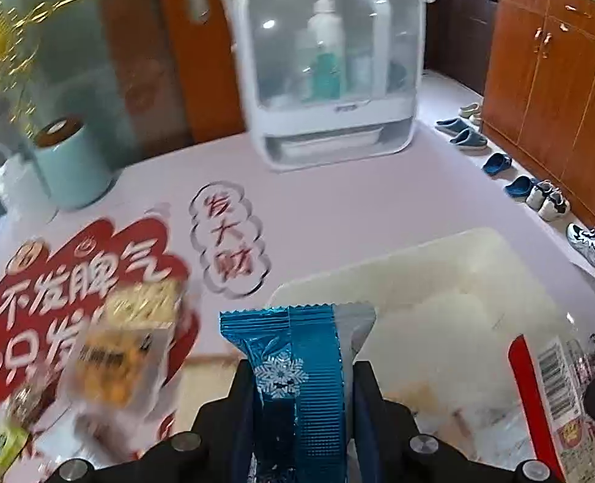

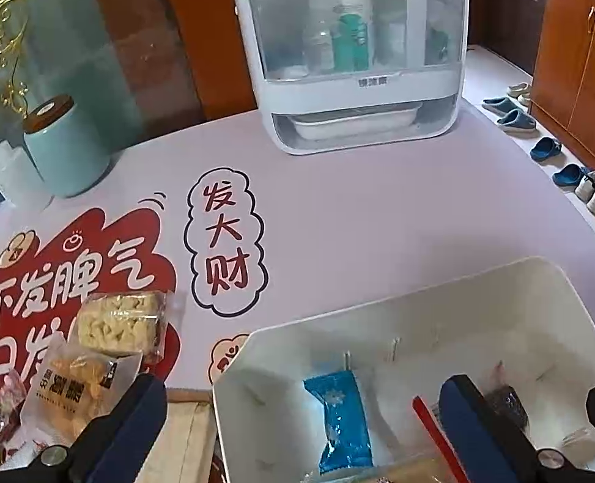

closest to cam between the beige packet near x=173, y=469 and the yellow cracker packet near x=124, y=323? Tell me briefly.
The beige packet.
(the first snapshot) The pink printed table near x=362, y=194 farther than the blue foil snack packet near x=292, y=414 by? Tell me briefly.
Around 412 mm deeper.
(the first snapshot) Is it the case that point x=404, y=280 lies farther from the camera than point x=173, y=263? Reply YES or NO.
NO.
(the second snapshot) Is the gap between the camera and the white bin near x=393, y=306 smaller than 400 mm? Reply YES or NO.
YES.
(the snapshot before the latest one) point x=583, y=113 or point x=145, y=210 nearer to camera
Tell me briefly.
Going with point x=145, y=210.
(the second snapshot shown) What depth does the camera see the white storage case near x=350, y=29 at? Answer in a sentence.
It's 370 mm away.
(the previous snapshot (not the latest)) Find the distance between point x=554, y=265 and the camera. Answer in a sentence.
It's 398 mm away.
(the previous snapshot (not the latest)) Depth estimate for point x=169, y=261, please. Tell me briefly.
444 mm, roughly.
